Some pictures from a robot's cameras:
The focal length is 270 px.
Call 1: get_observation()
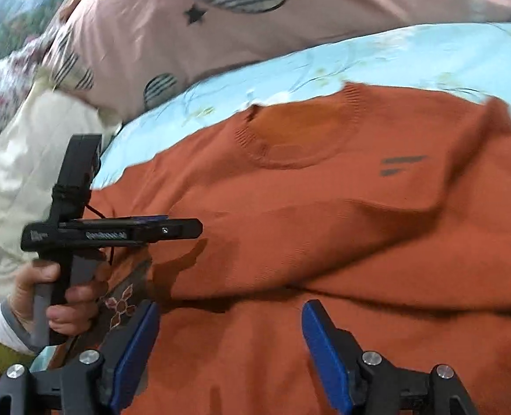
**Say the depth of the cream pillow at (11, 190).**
42.4 centimeters

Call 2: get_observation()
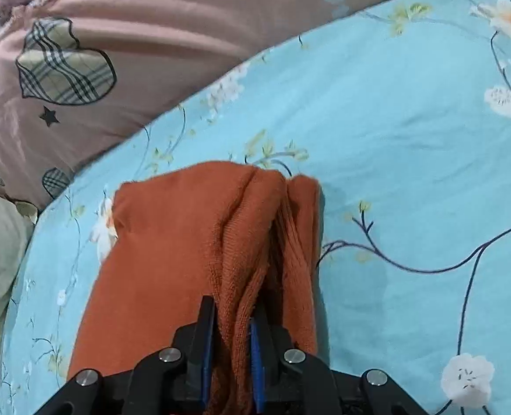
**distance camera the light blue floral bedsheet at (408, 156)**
15.0 centimeters

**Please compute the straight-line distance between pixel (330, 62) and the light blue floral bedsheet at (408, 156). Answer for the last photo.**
13.9 centimeters

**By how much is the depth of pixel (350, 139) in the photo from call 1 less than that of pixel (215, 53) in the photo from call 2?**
5.1 centimeters

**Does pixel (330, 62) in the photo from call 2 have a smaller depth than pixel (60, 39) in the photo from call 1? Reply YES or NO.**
YES

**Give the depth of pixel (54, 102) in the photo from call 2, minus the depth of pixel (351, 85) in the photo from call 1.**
6.7 centimeters

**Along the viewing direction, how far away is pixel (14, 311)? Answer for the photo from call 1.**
17.6 centimeters

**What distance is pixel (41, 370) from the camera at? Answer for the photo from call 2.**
26.6 centimeters

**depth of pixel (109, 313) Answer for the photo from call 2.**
18.6 centimeters

